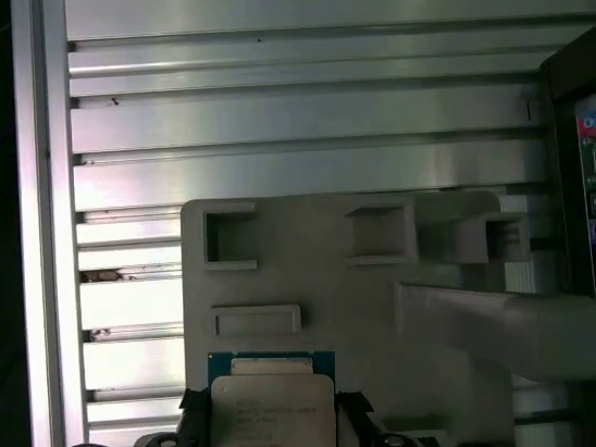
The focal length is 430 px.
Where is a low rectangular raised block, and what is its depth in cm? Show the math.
Position in the image: (258, 321)
Edges: (216, 321), (301, 318)
Size in pixels = sqrt((301 - 216)^2 + (321 - 318)^2) = 85 px
Real size: about 5.4 cm
Distance from the camera = focal length * real size / size in pixels = 430 * 5.4 / 85 = 27.3 cm
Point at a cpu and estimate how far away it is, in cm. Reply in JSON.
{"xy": [272, 427], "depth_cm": 14.1}
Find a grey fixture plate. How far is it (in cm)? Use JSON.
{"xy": [335, 293], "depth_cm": 28.6}
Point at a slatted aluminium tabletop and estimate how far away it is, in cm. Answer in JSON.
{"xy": [281, 98], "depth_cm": 29.8}
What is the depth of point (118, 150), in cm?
29.2
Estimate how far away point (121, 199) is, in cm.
29.1
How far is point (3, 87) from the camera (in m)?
1.116
